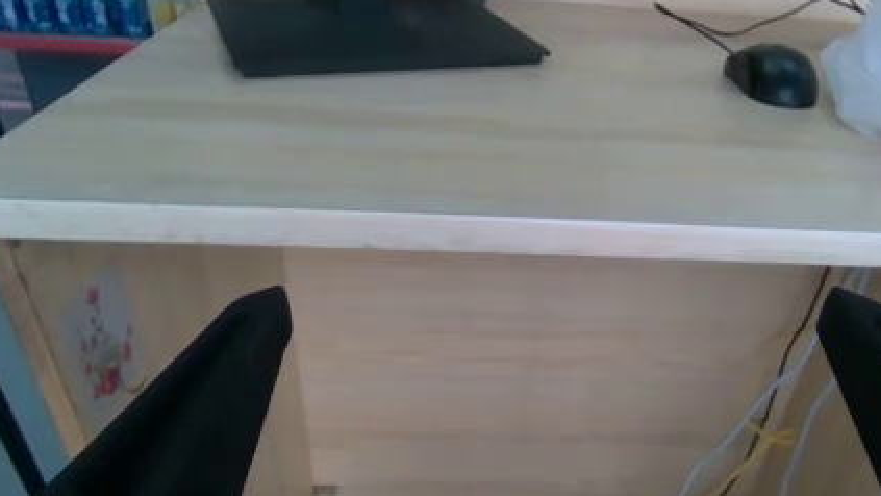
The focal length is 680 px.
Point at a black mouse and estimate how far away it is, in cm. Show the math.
Position in the image: (771, 71)
Edges: (725, 76), (815, 76)
Size in pixels = 815 − 725 = 90 px
Actual size ≈ 6.4 cm
Distance = focal length × actual size / size in pixels = 680 × 6.4 / 90 = 48.4 cm
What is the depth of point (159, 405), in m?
0.09
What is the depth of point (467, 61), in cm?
49.2
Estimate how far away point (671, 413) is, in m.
1.05
